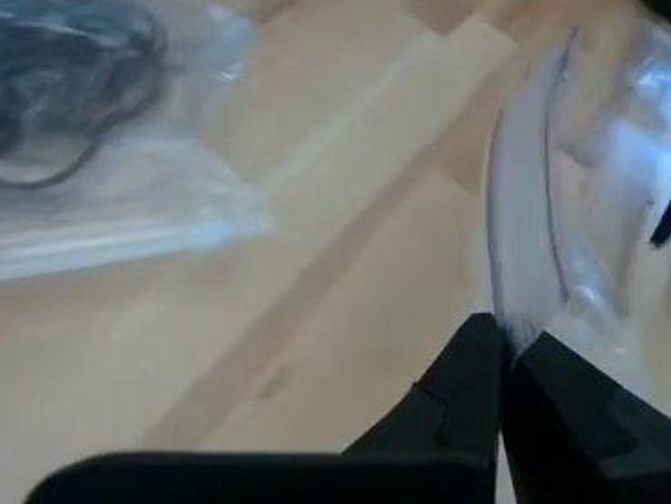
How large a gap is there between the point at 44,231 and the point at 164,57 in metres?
0.11

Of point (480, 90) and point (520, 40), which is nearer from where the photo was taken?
point (480, 90)

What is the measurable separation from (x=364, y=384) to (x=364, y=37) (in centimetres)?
21.8

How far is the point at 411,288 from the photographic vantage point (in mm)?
260

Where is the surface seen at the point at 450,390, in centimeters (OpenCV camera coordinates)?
(1.4, 1.7, 7.2)

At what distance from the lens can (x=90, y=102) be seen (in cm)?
24.9

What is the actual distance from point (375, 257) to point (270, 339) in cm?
6.3

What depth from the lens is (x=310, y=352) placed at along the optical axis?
0.752 ft

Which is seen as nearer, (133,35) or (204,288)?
(204,288)

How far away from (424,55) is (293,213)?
16.2 cm

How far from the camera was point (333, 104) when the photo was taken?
310 mm

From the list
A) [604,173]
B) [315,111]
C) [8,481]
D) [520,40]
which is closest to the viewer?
[8,481]

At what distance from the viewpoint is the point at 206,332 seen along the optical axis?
222mm

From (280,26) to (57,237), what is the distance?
0.18 meters

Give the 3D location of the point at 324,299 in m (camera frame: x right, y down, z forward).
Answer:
(-0.004, 0.019, 0.244)

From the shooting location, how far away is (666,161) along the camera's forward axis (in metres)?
0.39

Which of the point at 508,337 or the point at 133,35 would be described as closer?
the point at 508,337

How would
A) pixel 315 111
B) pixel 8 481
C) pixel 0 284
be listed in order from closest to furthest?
pixel 8 481 < pixel 0 284 < pixel 315 111

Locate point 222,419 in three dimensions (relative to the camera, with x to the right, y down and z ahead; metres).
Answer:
(-0.037, 0.056, 0.206)

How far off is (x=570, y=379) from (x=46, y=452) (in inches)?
6.56

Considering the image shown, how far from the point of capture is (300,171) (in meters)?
0.28

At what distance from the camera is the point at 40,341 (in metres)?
0.20

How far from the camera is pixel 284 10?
34.1cm
